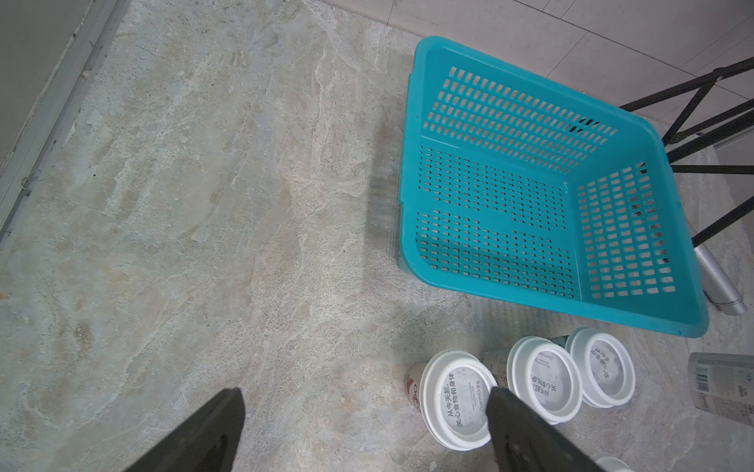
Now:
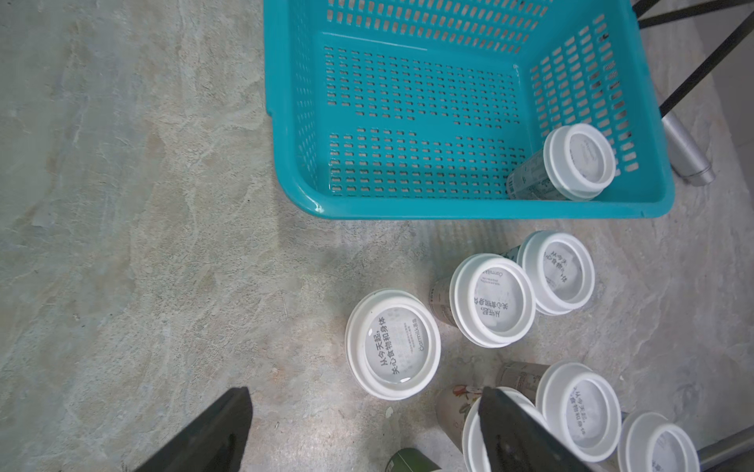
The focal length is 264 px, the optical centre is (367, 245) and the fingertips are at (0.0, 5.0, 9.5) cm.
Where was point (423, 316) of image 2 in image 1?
[488, 380]
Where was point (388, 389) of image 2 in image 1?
[456, 437]
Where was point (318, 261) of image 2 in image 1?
[390, 312]
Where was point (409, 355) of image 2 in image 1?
[471, 412]
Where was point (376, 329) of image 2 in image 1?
[446, 383]
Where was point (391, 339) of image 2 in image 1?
[458, 394]
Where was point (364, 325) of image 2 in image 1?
[442, 376]
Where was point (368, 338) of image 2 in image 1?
[441, 389]
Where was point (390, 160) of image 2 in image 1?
[456, 240]
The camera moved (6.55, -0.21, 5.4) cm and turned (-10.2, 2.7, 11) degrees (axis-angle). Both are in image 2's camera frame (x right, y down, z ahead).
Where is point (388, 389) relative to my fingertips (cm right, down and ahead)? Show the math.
In image 1: (456, 437)
Lens distortion: small
Corrected for the turn = (456, 437) rotated by (10.2, -2.7, -11) degrees = (461, 354)
Shift in x = 461 - 388 = 73 px
Pixels from centre = 461 - 367 = 94 px
Depth = (focal length * move right - pixels from centre * move ahead) / shift = (264 * 6.55 - 94 * 5.4) / 73 = (1729.2 - 507.6) / 73 = 1221.6 / 73 = 16.7 cm
Right of the camera ~ 1.3 cm
Down from the camera ~ 8.4 cm
From the fingertips = (right, down, depth) - fingertips = (1.3, 8.4, 16.7) - (0.0, 5.0, 9.5) = (1.3, 3.4, 7.2) cm
If I closed now, would that point be between the fingertips? no
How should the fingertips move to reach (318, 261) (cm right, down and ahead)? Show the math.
In image 1: (390, 312)
Lens distortion: small
Corrected for the turn = (390, 312) rotated by (10.2, -2.7, -11) degrees = (385, 260)
Shift in x = 385 - 318 = 67 px
Pixels from centre = 385 - 367 = 18 px
Depth = (focal length * move right - pixels from centre * move ahead) / shift = (264 * 6.55 - 18 * 5.4) / 67 = (1729.2 - 97.2) / 67 = 1632 / 67 = 24.4 cm
Right of the camera = (x - centre x) * depth / focal length = (318 - 367) * 24.4 / 264 = -4.5 cm
Down from the camera = (y - centre y) * depth / focal length = (261 - 245) * 24.4 / 264 = 1.5 cm
From the fingertips = (right, down, depth) - fingertips = (-4.5, 1.5, 24.4) - (0.0, 5.0, 9.5) = (-4.5, -3.5, 14.9) cm
If I closed now, would that point be between the fingertips? no
